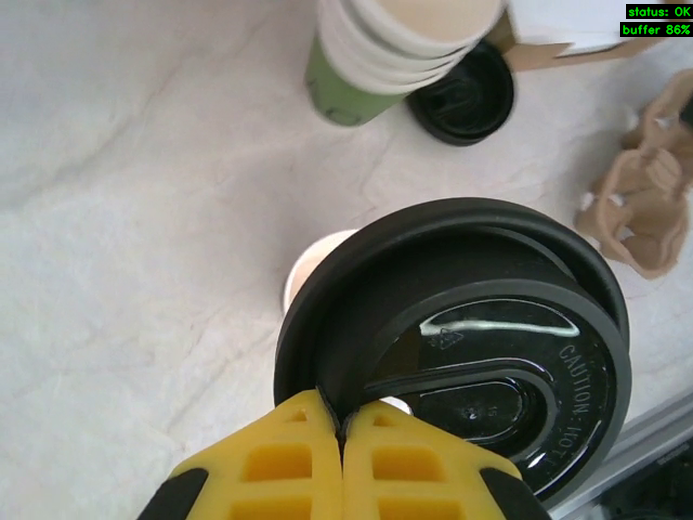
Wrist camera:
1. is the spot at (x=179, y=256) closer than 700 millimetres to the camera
yes
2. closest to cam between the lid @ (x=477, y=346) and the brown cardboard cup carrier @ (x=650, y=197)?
The lid is the nearer one.
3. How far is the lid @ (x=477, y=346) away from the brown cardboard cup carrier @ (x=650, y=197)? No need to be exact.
Roughly 434 millimetres in a straight line.
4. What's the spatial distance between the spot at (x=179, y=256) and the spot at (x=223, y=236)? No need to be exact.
roughly 35 millimetres
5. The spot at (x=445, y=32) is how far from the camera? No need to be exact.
The camera is 210 millimetres from the spot at (x=445, y=32).
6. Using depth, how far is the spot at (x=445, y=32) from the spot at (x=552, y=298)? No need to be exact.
About 176 millimetres apart.
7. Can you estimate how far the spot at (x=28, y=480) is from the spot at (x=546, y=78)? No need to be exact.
I'd say 547 millimetres.
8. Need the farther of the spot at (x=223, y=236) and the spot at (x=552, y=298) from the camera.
The spot at (x=223, y=236) is deeper.
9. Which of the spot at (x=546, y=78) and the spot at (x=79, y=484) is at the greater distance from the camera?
The spot at (x=546, y=78), by depth.
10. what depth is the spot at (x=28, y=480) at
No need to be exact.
The camera is 280 millimetres from the spot at (x=28, y=480).
